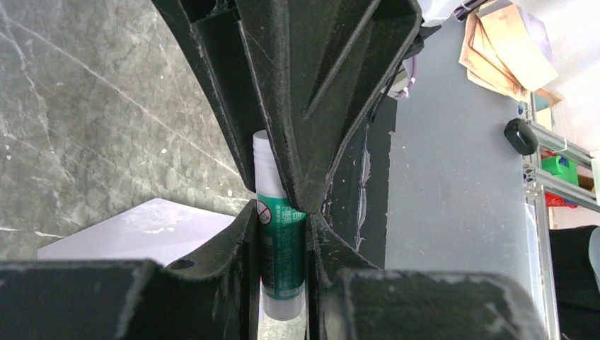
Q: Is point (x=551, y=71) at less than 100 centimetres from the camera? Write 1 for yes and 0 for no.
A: 1
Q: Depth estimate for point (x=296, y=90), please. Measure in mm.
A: Approximately 84 millimetres.
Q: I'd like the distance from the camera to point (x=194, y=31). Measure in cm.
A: That's 9.2 centimetres.
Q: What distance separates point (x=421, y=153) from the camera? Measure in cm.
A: 56.1 centimetres or so.
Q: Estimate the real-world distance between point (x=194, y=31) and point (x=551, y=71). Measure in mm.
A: Roughly 926 millimetres.
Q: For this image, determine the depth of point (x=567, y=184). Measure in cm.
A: Roughly 72.5 centimetres.
